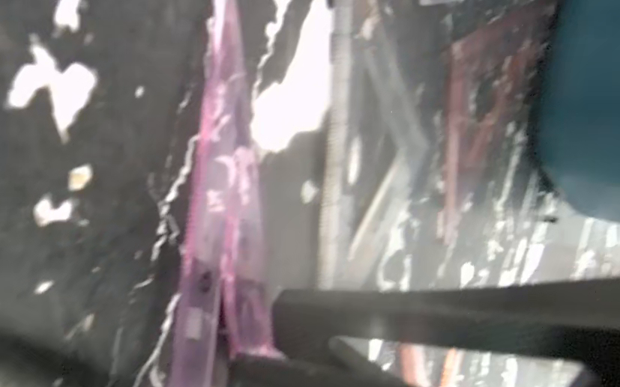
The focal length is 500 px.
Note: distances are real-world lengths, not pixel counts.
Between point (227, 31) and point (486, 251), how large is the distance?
0.627 feet

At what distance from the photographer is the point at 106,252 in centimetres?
8.5

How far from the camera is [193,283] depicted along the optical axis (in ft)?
0.34

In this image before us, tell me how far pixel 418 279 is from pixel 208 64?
0.13m

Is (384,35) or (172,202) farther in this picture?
(384,35)

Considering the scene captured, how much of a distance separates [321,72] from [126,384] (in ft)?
0.28

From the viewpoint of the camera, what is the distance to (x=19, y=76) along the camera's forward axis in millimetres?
68

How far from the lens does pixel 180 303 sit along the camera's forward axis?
4.02 inches

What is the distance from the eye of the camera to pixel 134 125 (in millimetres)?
88

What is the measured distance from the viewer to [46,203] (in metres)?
0.07

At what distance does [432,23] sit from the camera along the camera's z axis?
0.18 metres

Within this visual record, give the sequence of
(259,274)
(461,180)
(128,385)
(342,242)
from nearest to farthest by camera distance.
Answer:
(128,385) → (259,274) → (342,242) → (461,180)

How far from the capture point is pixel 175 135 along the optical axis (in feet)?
0.32

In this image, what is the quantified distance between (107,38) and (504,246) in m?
0.24

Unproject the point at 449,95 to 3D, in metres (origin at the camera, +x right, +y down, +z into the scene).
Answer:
(0.043, -0.030, 0.202)

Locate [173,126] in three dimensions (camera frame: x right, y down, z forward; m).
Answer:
(-0.026, -0.012, 0.096)

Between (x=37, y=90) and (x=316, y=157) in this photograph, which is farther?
(x=316, y=157)

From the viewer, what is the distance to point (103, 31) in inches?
3.18

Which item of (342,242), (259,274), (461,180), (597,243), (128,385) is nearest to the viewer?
(128,385)

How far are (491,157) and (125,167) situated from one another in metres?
0.19

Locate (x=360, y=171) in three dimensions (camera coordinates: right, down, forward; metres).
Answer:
(0.012, -0.005, 0.158)

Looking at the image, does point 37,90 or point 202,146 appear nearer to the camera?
point 37,90

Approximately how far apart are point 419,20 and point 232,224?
0.09 metres
